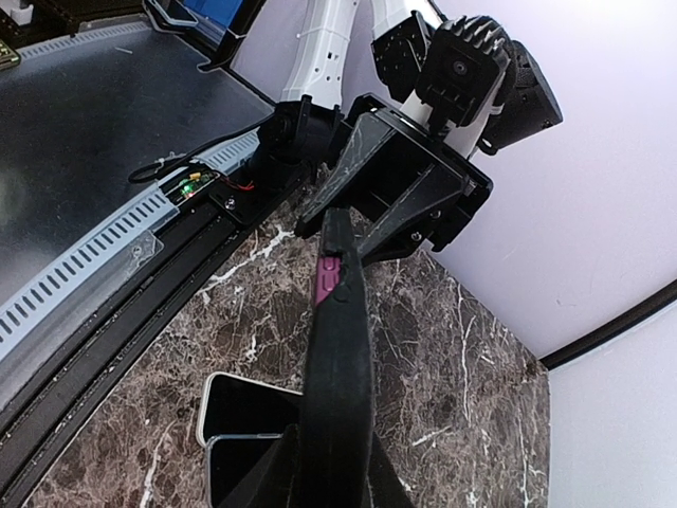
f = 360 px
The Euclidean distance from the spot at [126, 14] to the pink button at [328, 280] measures 0.809 m.
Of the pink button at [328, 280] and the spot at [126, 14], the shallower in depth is the pink button at [328, 280].
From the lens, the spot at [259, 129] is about 0.439 m away.
